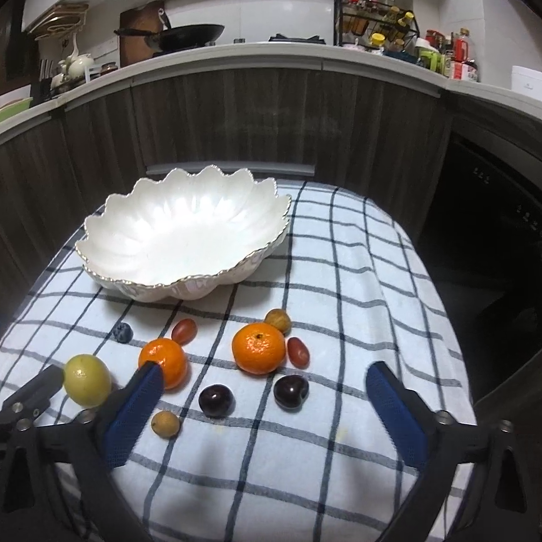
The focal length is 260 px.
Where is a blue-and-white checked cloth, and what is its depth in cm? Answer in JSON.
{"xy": [264, 473], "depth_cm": 15.7}
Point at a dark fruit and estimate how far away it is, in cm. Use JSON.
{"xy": [289, 390], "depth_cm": 19.0}
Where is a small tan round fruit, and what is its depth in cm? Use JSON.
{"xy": [164, 424], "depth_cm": 16.8}
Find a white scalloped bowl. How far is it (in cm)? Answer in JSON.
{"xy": [183, 236], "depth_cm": 36.4}
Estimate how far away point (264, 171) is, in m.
0.75
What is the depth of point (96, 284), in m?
0.30
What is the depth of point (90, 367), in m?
0.18
